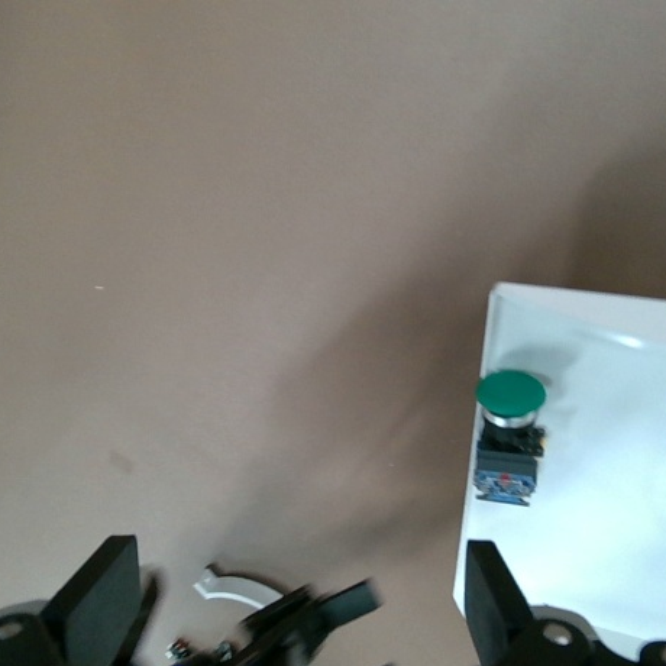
1. How far should you strafe to line up with the spot at [658, 478], in mm?
Right by 199 millimetres
2. If the gripper moves 300 millimetres in the direction it points, is it still short of the spot at [658, 478], or not? (yes/no)
No
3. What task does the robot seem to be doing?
Possibly picking up or sorting parts
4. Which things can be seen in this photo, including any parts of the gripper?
Green push button, white tray, curved white piece, black part, black gripper fingers
5. Say whether the arm needs to shift left or right to align with the button at [510, 433].
Right
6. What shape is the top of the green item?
It is round, like a flat disc or mushroom cap.
